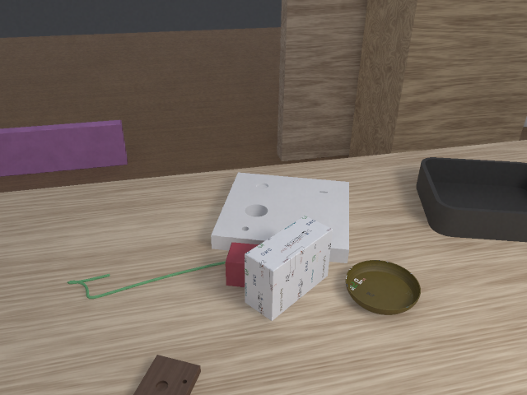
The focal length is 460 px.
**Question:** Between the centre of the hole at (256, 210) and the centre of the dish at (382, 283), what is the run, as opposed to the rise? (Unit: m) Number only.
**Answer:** 0.219

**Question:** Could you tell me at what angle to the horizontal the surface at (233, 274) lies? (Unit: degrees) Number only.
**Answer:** 90

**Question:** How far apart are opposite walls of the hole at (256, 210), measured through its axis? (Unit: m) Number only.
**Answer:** 0.035

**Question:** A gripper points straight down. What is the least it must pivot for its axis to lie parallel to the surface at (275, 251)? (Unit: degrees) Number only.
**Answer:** 90

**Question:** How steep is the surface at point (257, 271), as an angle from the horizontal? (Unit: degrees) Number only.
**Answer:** 90

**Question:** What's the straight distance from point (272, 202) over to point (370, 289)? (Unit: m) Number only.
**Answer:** 0.211

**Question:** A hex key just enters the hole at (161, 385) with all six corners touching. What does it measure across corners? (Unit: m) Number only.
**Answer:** 0.012

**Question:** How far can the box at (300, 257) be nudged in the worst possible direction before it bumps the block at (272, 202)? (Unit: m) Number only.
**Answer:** 0.007

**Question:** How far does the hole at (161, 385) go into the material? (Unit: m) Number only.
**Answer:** 0.004

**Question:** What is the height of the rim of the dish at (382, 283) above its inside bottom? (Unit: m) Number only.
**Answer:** 0.013

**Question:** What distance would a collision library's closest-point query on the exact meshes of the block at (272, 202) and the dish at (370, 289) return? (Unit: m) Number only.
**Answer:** 0.021

